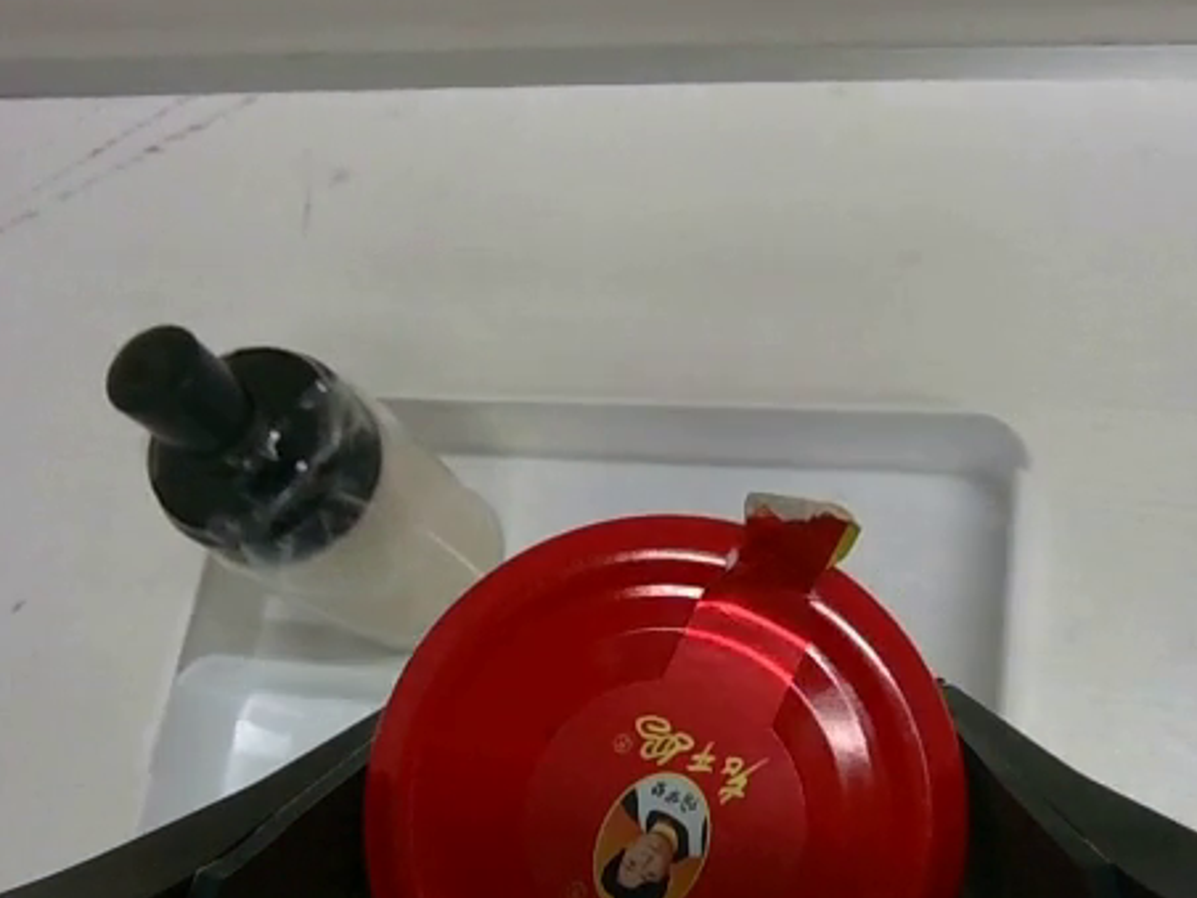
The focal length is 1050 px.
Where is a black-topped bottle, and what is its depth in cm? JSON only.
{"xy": [295, 478], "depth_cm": 26.7}
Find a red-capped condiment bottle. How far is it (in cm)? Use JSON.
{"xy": [666, 769], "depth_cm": 11.1}
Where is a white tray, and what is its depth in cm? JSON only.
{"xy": [266, 684], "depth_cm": 36.9}
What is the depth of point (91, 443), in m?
0.42
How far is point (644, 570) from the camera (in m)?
0.12
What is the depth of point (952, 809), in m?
0.11
